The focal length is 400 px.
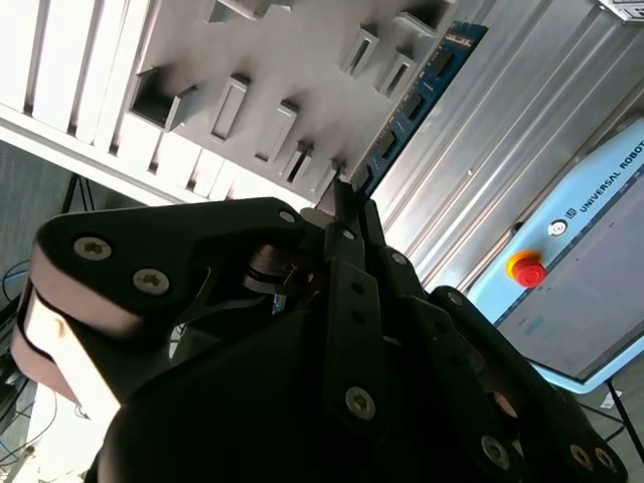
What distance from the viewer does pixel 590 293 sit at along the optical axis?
0.43 metres

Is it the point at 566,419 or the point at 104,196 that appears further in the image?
the point at 104,196

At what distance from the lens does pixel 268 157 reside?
0.37 metres

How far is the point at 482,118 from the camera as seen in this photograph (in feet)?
1.19

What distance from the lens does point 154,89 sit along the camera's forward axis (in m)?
0.35

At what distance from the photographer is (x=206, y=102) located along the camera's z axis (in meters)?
0.35

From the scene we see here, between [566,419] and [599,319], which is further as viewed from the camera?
[599,319]

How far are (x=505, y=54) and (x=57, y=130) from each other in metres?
0.41

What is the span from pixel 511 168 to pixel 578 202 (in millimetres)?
67

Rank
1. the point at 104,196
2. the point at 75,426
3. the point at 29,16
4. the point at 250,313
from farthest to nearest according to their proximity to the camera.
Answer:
1. the point at 75,426
2. the point at 104,196
3. the point at 29,16
4. the point at 250,313

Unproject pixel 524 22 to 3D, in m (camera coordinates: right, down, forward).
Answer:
(0.167, -0.177, 0.323)

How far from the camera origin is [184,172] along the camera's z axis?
39.6 cm

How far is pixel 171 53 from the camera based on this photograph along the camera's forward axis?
333mm

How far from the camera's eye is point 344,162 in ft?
1.25

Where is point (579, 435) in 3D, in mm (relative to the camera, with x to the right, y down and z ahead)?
(58, 44, 89)

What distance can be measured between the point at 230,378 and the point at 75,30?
15.00 inches

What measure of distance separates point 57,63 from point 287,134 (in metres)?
0.21

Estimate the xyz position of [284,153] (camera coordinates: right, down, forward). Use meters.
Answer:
(-0.034, -0.080, 0.376)

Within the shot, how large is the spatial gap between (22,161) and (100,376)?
60.83 inches

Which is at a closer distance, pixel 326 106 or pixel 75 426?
pixel 326 106

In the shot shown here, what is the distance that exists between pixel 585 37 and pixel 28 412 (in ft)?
7.69

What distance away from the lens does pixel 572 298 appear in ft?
1.42

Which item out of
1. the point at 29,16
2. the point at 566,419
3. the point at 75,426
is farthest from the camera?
the point at 75,426
